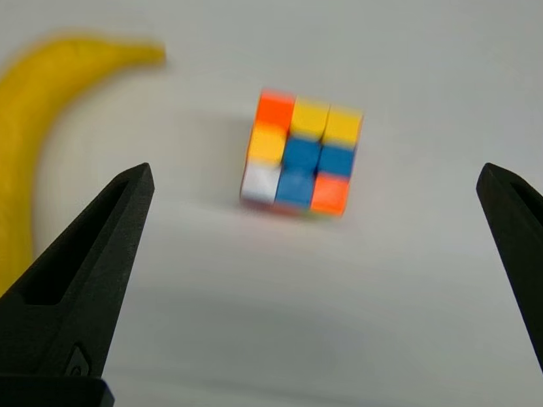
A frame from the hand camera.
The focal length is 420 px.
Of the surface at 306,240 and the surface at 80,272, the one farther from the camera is the surface at 306,240.
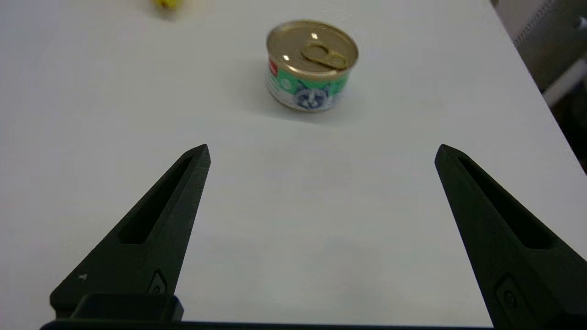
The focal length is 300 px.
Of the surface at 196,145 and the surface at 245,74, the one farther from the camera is the surface at 245,74.
